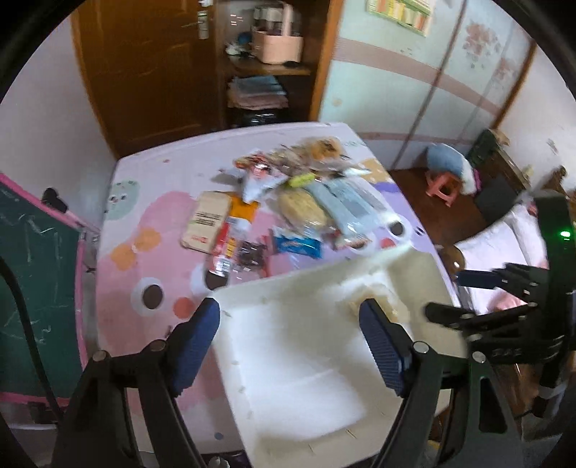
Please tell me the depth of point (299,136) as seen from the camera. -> about 51.6 cm
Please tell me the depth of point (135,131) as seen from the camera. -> about 111.6 cm
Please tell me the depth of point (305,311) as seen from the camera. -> about 31.1 cm
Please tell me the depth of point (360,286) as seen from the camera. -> about 33.6 cm
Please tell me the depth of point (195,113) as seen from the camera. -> about 120.2 cm
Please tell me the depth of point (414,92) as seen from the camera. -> about 88.1 cm
